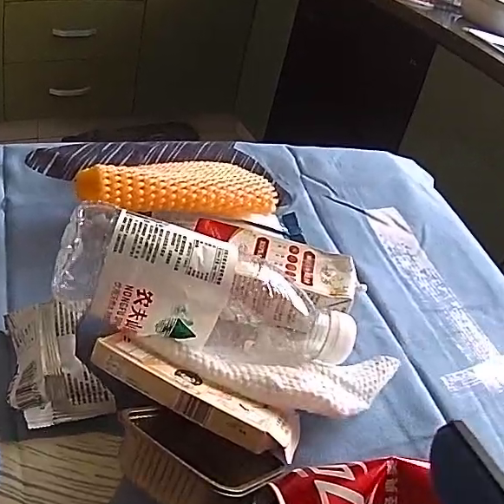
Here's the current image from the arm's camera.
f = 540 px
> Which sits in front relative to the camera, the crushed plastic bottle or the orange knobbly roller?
The crushed plastic bottle is closer to the camera.
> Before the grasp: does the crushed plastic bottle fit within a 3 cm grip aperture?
No.
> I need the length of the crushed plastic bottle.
Probably 18.0 cm.
